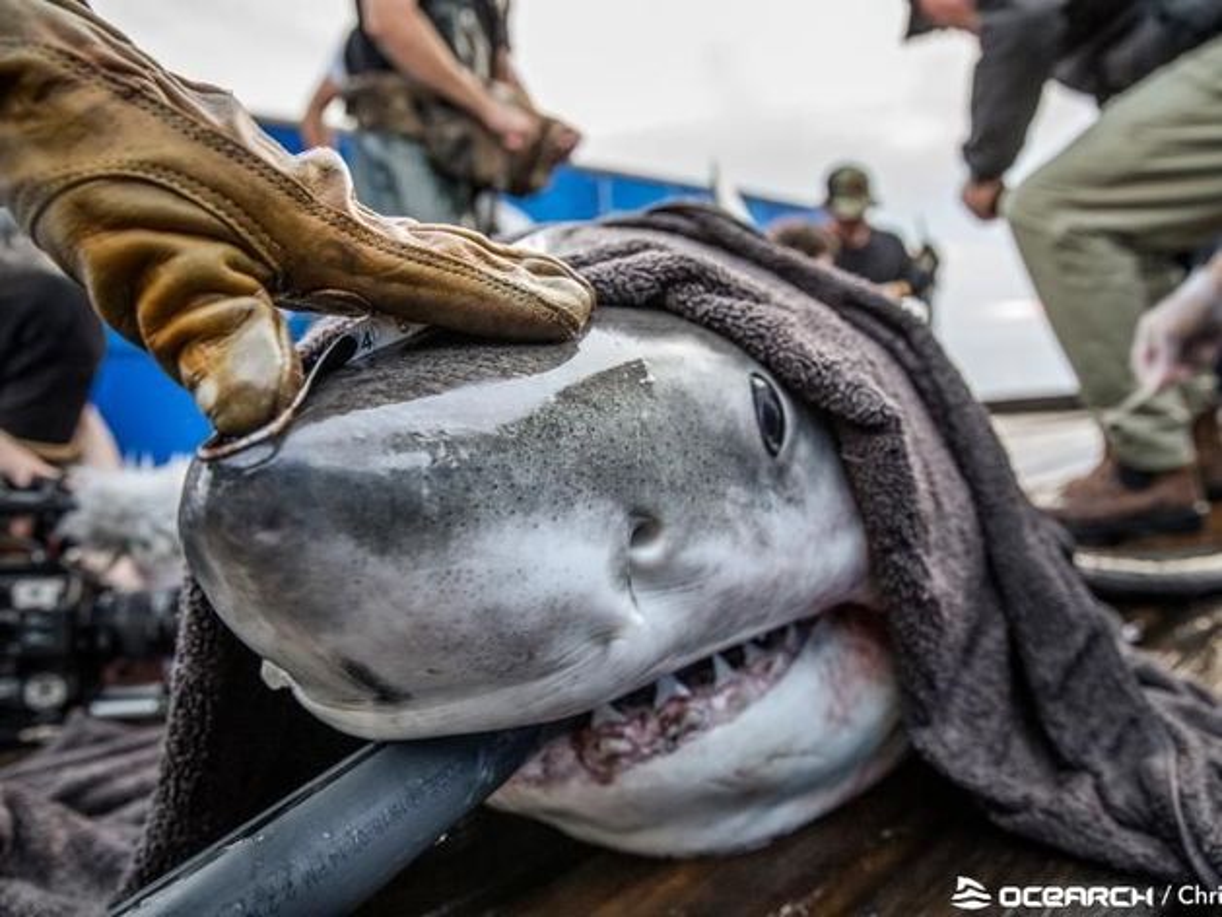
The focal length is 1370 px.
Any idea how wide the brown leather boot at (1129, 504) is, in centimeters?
Side to side, the width of the brown leather boot at (1129, 504) is about 11 centimeters.

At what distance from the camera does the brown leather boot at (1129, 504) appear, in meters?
Relative to the camera, the brown leather boot at (1129, 504) sits at a depth of 2.29 meters.

